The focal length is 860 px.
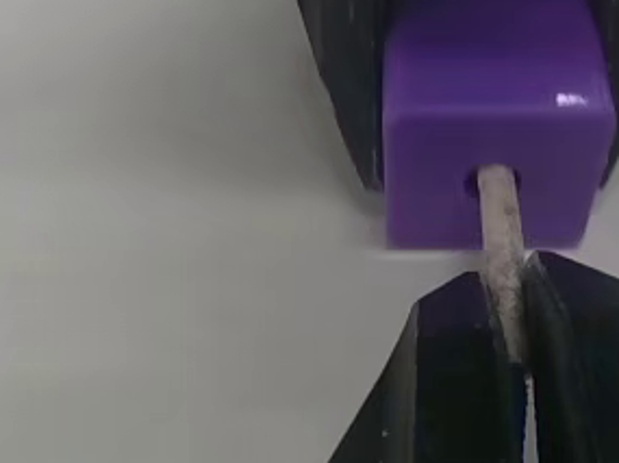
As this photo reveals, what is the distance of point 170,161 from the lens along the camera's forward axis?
0.452 feet

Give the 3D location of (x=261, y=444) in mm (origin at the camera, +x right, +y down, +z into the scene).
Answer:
(-6, 26, 109)

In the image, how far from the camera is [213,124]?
141 mm

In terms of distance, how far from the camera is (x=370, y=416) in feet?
0.241

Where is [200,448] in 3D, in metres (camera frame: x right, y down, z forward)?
(-0.013, 0.027, 0.110)

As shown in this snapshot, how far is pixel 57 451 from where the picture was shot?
4.41 inches

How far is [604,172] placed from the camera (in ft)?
0.391

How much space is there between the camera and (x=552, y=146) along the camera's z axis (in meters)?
0.107

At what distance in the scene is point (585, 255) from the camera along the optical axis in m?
0.118

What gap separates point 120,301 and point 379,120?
0.145 ft

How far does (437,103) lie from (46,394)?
6.3cm

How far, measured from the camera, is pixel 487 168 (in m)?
0.111

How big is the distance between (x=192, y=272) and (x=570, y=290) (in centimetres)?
6.1

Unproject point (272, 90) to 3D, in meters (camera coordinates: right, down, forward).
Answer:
(-0.006, -0.024, 0.145)

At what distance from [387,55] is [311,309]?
0.036m

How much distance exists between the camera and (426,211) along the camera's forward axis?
114 mm
